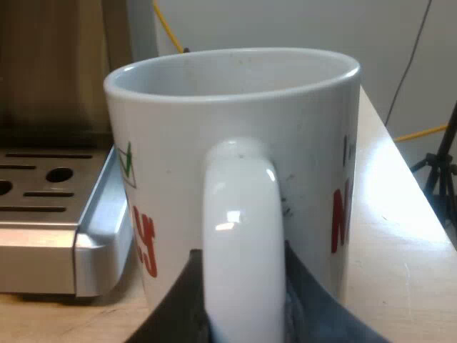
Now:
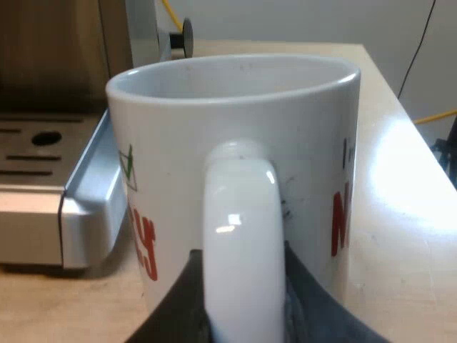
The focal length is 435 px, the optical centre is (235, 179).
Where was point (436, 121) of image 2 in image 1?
[425, 136]
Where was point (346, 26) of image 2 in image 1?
[337, 46]
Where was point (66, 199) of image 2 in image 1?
[79, 234]
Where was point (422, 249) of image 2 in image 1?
[402, 272]
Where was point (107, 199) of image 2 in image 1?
[116, 232]
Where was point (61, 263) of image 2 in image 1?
[73, 292]
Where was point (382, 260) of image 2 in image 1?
[366, 283]
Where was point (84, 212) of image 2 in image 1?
[96, 246]
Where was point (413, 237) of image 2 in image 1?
[395, 261]
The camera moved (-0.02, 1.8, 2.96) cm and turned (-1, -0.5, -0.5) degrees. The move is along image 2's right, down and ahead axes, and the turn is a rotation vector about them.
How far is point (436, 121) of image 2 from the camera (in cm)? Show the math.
Match in image 1: (425, 136)
Lens distortion: small
Without the rotation = (425, 136) rotated by (1, 0.5, 0.5) degrees = (430, 130)
Disparity in y = 130 - 121 = 9 px, too small to triangulate
Depth by eye ≈ 113.2 cm
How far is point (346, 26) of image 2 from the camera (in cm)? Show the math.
Match in image 1: (337, 46)
Lens distortion: small
Without the rotation = (337, 46) rotated by (1, 0.5, 0.5) degrees = (343, 38)
Disparity in y = 38 - 26 = 12 px
Pixels from centre = 38 - 179 = -141 px
Depth = (focal length × move down - pixels from centre × move ahead) / disparity = (435 × 1.8 - (-141) × 2.96) / 12 = (783 - (-417.36)) / 12 = 1200.36 / 12 = 100.0 cm
